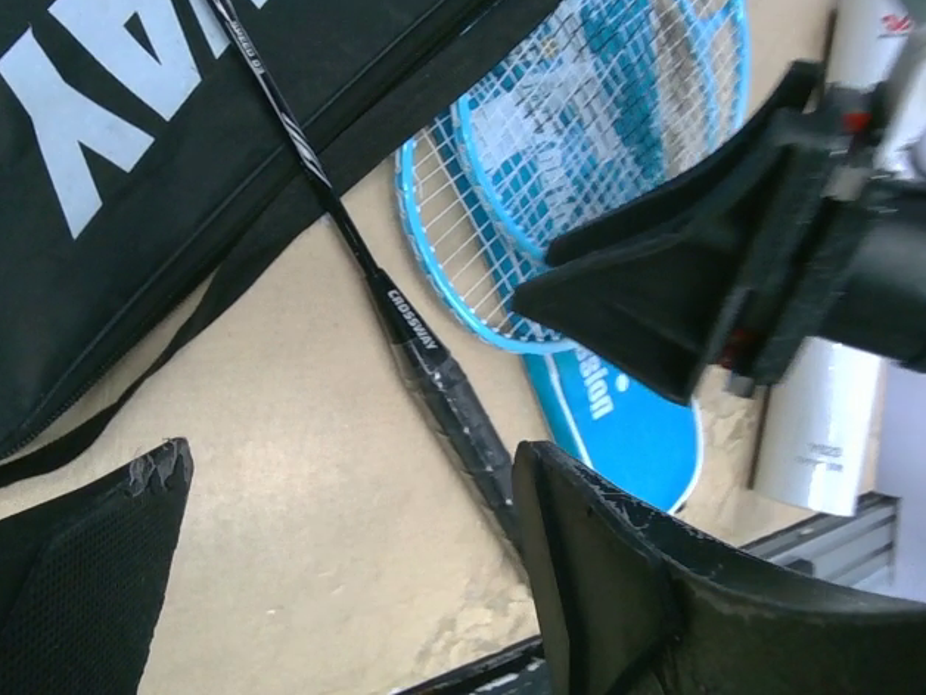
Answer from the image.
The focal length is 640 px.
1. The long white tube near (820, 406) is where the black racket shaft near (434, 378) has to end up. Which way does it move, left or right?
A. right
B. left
A. right
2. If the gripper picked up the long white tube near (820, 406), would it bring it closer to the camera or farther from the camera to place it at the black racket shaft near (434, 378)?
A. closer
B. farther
A. closer
